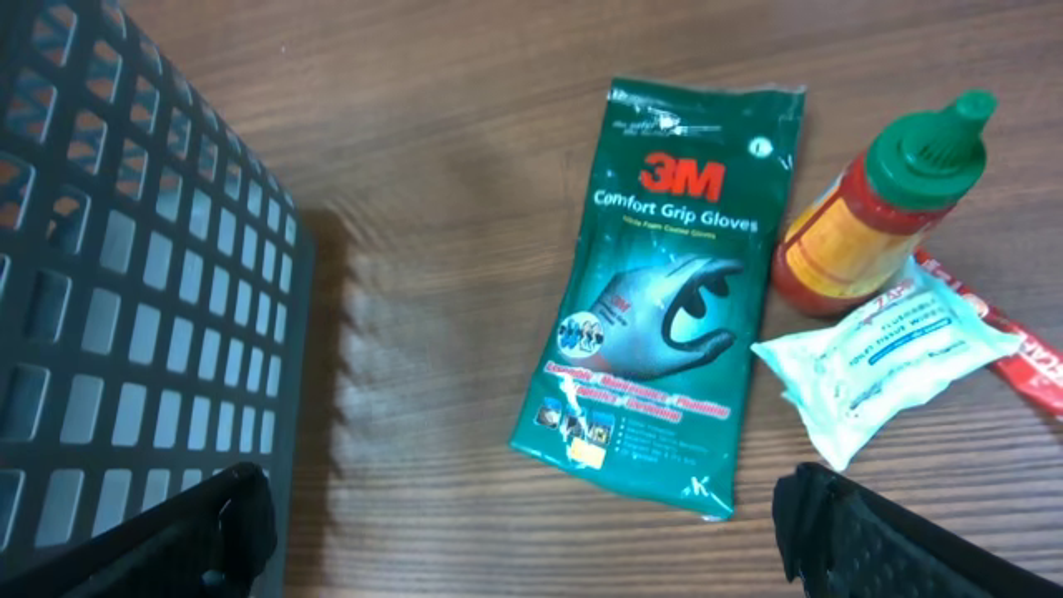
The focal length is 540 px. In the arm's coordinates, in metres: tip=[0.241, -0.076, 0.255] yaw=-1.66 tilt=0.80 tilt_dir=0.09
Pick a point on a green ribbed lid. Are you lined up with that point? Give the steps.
Green ribbed lid: pixel (927, 150)
Going straight down, the gripper lands at: (605, 487)
Error right in the image ≈ 0.139 m
Error up in the image ≈ 0.126 m
Image right, in the arm's axes = (cos(yaw), sin(yaw)) = (cos(-1.66), sin(-1.66)) = (-0.089, -0.996)
Image up, in the arm's axes = (-sin(yaw), cos(yaw)) = (0.996, -0.089)
Move = error right × image right + error up × image up = 0.139 × (-0.089, -0.996) + 0.126 × (0.996, -0.089) = (0.113, -0.150) m
Target = tip + move = (0.241, -0.076) + (0.113, -0.150) = (0.354, -0.226) m
Distance to move = √(0.113² + (-0.150)²) = 0.188 m
Lined up (within 0.02 m)? 0.188 ≥ 0.02, so no
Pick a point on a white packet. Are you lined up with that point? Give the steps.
White packet: pixel (866, 367)
Going straight down, the gripper lands at: (605, 487)
Error right in the image ≈ 0.151 m
Error up in the image ≈ 0.065 m
Image right, in the arm's axes = (cos(yaw), sin(yaw)) = (cos(-1.66), sin(-1.66)) = (-0.089, -0.996)
Image up, in the arm's axes = (-sin(yaw), cos(yaw)) = (0.996, -0.089)
Move = error right × image right + error up × image up = 0.151 × (-0.089, -0.996) + 0.065 × (0.996, -0.089) = (0.051, -0.156) m
Target = tip + move = (0.241, -0.076) + (0.051, -0.156) = (0.292, -0.232) m
Distance to move = √(0.051² + (-0.156)²) = 0.164 m
Lined up (within 0.02 m)? 0.164 ≥ 0.02, so no
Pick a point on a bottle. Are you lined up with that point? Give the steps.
Bottle: pixel (851, 241)
Going straight down, the gripper lands at: (605, 487)
Error right in the image ≈ 0.128 m
Error up in the image ≈ 0.114 m
Image right, in the arm's axes = (cos(yaw), sin(yaw)) = (cos(-1.66), sin(-1.66)) = (-0.089, -0.996)
Image up, in the arm's axes = (-sin(yaw), cos(yaw)) = (0.996, -0.089)
Move = error right × image right + error up × image up = 0.128 × (-0.089, -0.996) + 0.114 × (0.996, -0.089) = (0.102, -0.138) m
Target = tip + move = (0.241, -0.076) + (0.102, -0.138) = (0.343, -0.214) m
Distance to move = √(0.102² + (-0.138)²) = 0.172 m
Lined up (within 0.02 m)? 0.172 ≥ 0.02, so no
